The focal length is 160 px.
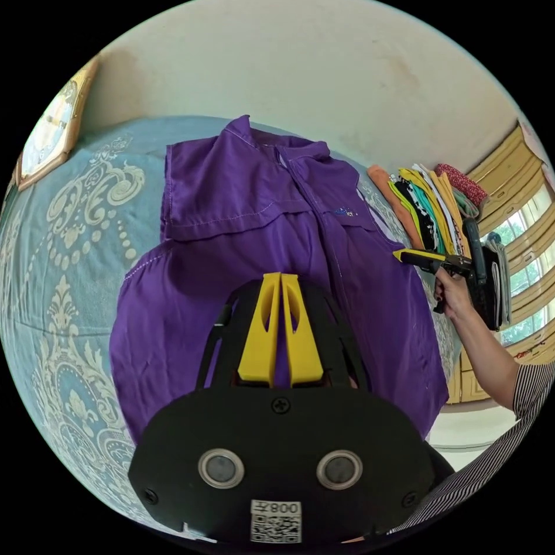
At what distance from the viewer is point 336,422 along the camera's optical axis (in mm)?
39

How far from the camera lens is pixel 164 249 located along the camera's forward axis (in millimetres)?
143

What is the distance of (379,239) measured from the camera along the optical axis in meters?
0.296

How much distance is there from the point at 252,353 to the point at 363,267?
0.761 feet

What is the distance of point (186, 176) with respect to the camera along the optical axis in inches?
7.04

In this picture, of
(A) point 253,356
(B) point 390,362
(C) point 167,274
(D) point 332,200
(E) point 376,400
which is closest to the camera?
(E) point 376,400

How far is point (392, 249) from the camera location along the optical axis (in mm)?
303

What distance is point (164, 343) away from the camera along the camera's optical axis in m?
0.116

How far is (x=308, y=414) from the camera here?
42mm

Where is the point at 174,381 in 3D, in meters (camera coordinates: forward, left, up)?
(0.107, 0.089, -0.087)

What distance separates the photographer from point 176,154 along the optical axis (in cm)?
18.0

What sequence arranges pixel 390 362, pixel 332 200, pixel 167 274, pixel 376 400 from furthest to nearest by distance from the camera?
pixel 332 200, pixel 390 362, pixel 167 274, pixel 376 400

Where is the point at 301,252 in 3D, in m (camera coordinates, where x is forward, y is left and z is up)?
(0.188, -0.027, 0.030)

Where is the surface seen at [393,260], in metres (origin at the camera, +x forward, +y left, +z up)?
(0.287, -0.238, 0.036)

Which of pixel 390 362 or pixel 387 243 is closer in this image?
pixel 390 362

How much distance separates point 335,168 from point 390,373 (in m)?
0.405

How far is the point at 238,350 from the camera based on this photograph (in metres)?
0.070

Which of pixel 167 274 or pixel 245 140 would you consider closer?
pixel 167 274

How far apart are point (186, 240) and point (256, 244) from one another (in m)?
0.080

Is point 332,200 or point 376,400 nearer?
point 376,400

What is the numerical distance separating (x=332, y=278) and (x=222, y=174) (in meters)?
0.209

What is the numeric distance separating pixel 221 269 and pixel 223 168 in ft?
0.511

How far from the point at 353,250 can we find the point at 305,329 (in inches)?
8.04
